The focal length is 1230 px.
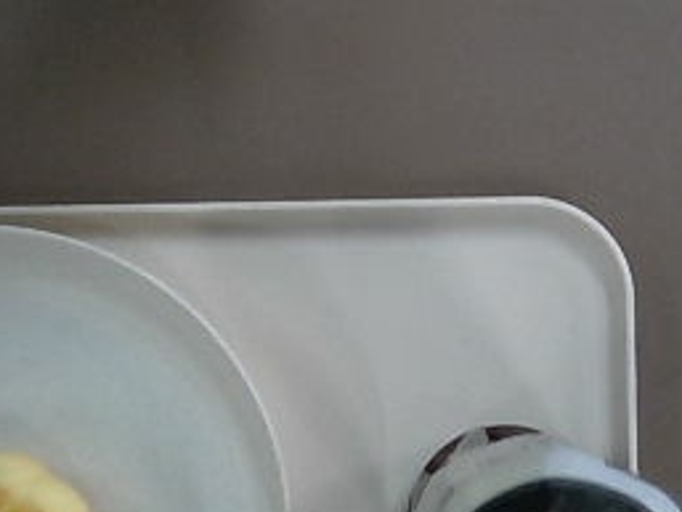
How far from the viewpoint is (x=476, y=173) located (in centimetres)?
42.2

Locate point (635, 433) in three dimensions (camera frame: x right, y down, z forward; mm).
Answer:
(97, 59, 400)

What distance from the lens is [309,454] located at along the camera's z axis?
0.41 m

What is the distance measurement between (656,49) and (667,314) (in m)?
0.09

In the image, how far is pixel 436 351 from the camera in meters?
0.41

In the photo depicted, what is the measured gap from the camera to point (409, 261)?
41.9 centimetres

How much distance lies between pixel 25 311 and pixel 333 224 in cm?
10.9

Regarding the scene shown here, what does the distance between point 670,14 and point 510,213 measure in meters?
0.09

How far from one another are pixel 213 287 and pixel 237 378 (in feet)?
0.13

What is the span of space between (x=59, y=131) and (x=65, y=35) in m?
0.03

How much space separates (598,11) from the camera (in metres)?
0.43

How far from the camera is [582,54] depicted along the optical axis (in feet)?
1.40

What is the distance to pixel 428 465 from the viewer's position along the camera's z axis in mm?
407

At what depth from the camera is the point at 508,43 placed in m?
0.43

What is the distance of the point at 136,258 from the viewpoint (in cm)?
42.5

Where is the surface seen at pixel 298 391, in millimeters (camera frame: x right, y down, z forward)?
(-14, 46, 417)

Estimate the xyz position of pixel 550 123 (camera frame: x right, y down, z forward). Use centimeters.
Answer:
(7.2, -4.5, 42.3)
